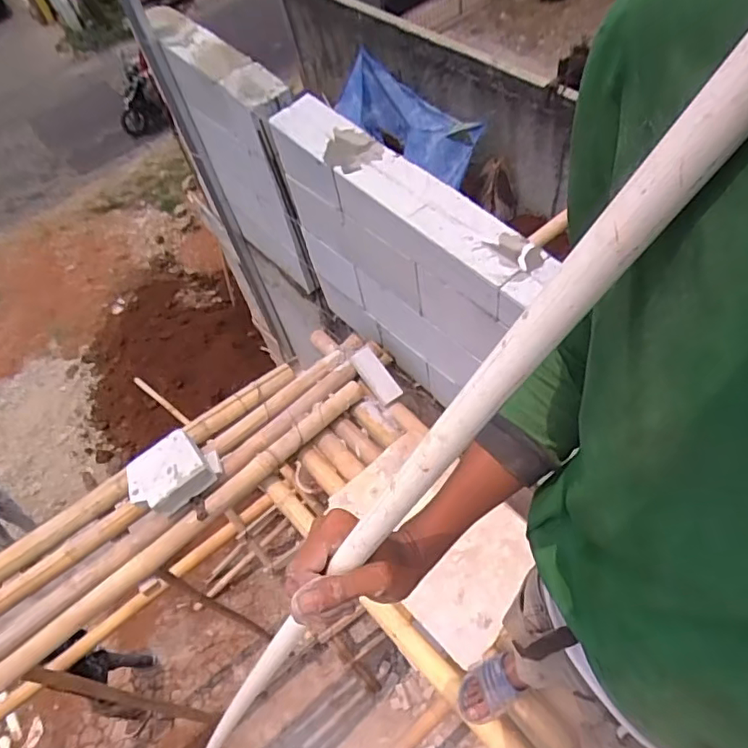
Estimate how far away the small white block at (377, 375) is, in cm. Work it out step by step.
Opposite edges: (356, 350), (394, 402)
True size ≈ 21.5 cm
Size in pixels = sqrt((394 - 356)^2 + (402 - 350)^2) = 64 px
Focal length ≈ 560 px
Distance = focal length * true size / size in pixels = 560 * 21.5 / 64 = 188.1 cm
